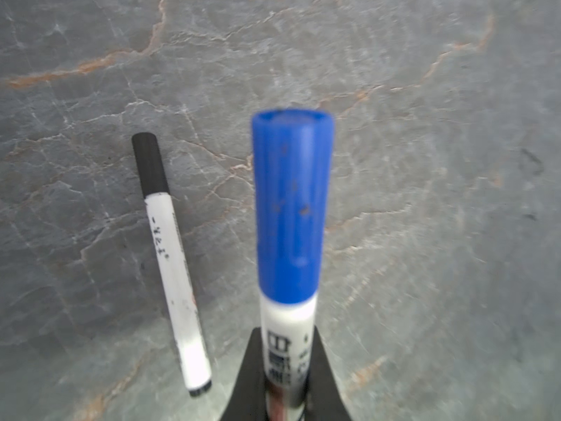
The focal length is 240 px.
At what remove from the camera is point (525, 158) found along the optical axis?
0.28 metres

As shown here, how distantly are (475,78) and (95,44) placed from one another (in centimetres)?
36.5

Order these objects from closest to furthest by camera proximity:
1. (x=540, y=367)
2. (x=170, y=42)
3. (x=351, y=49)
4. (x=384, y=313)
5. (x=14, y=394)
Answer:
1. (x=14, y=394)
2. (x=170, y=42)
3. (x=384, y=313)
4. (x=351, y=49)
5. (x=540, y=367)

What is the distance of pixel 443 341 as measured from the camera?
7.93 inches

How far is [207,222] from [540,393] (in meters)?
0.35

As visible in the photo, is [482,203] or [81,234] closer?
[81,234]

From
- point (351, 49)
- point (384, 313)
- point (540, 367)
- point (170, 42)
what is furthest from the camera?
point (540, 367)

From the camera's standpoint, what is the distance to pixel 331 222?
0.18 meters

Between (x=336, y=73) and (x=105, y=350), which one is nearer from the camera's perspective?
(x=105, y=350)

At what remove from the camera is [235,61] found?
0.17 meters

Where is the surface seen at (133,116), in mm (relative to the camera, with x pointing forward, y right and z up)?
(144, -90, 54)

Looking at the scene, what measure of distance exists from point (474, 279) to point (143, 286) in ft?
0.90

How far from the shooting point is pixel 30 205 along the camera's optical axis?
12.2cm

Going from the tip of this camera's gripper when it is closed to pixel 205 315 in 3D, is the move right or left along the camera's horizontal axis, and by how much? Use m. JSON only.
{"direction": "left", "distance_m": 0.043}

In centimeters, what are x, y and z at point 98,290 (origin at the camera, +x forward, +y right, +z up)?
(12.7, -9.7, -4.0)

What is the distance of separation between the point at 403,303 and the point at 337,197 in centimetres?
9.7

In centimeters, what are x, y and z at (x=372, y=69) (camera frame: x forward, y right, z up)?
(21.8, 8.4, 12.2)

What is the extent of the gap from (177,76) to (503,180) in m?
0.34

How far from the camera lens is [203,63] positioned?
16.4 cm

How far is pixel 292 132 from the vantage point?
0.129 feet

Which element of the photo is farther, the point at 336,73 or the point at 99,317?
the point at 336,73

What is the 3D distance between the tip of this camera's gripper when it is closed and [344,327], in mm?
96

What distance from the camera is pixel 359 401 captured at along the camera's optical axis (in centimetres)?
16.8

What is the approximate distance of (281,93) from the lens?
0.18m

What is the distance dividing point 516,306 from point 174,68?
36.5cm

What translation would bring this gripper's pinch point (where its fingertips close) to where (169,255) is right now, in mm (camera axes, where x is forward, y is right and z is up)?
(34, -59, 27)

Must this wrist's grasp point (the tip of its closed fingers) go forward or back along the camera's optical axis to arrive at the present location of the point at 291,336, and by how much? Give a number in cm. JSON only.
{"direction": "back", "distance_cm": 3.8}
